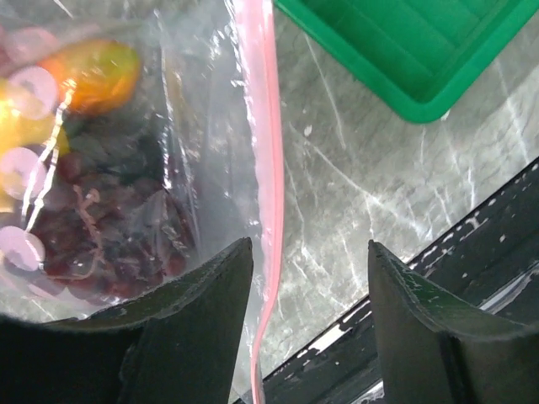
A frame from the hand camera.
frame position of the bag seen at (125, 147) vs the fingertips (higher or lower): higher
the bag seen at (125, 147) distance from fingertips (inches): 5.1
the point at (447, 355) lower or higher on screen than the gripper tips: lower
